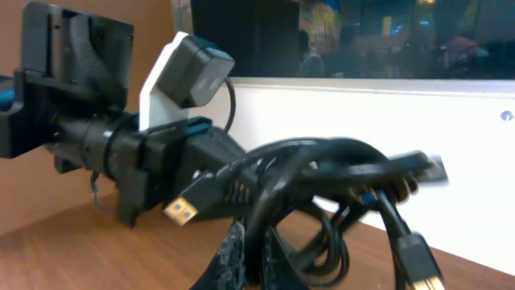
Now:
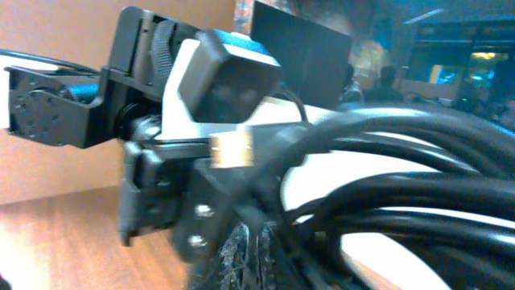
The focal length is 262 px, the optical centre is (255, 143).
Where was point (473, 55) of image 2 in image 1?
[418, 1]
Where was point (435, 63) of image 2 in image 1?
[385, 15]
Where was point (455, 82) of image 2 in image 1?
[406, 30]
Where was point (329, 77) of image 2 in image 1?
[285, 48]
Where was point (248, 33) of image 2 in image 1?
[192, 16]
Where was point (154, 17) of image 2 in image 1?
moved
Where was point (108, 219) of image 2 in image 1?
[85, 237]
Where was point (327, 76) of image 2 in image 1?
[283, 47]
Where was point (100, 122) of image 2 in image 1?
moved
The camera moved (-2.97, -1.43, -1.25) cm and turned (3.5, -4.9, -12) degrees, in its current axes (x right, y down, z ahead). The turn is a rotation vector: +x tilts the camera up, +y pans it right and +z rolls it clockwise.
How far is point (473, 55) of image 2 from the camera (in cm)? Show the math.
Same point in image 1: (418, 1)
Lens distortion: small
With the camera's turn undone = (418, 1) rotated by (-3.5, 4.9, 12) degrees = (472, 53)
Shift in y = 53 − 55 = -2 px, too small to triangulate
Depth by eye ≈ 176.0 cm
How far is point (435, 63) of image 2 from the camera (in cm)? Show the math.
Same point in image 1: (385, 15)
Lens distortion: small
With the camera's turn undone = (385, 15) rotated by (-3.5, 4.9, 12) degrees = (434, 61)
Shift in y = 61 − 63 = -2 px, too small to triangulate
Depth by eye ≈ 190.9 cm
